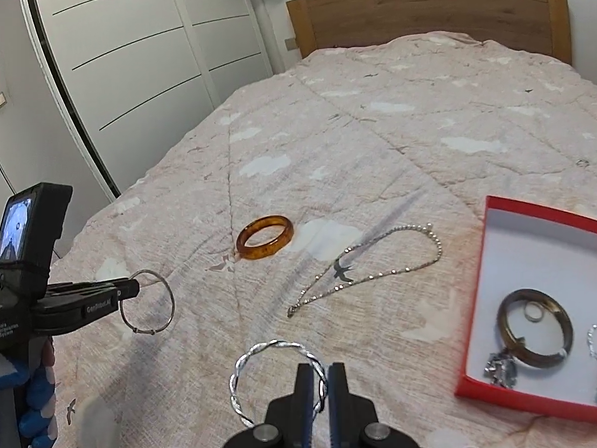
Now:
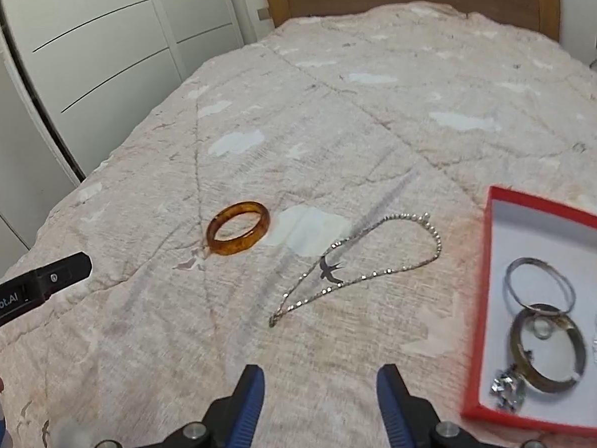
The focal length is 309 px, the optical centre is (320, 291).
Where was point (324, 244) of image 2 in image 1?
[339, 250]
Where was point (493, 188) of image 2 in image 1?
[490, 198]
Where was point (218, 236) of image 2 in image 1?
[247, 244]
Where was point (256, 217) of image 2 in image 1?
[281, 229]
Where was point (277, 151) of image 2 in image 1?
[302, 173]
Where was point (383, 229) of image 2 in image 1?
[391, 238]
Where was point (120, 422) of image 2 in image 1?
[146, 399]
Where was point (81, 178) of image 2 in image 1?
[115, 192]
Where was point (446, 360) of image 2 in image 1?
[442, 345]
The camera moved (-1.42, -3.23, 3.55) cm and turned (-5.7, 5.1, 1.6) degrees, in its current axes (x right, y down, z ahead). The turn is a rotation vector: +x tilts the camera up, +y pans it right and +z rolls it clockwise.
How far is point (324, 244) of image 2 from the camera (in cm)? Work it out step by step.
In image 1: (339, 250)
Lens distortion: small
With the camera's turn undone = (339, 250) rotated by (5.7, -5.1, -1.6) degrees = (310, 218)
Disparity in y = 218 - 244 = -26 px
Pixels from centre = 218 - 291 = -73 px
Depth = (focal length * move down - pixels from centre * move ahead) / disparity = (309 * (-3.23) - (-73) * 3.55) / (-26) = (-998.07 - (-259.15)) / (-26) = -738.92 / (-26) = 28.4 cm
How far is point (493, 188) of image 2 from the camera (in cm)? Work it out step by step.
In image 1: (490, 198)
Lens distortion: too large to triangulate
Depth by eye: about 24.6 cm
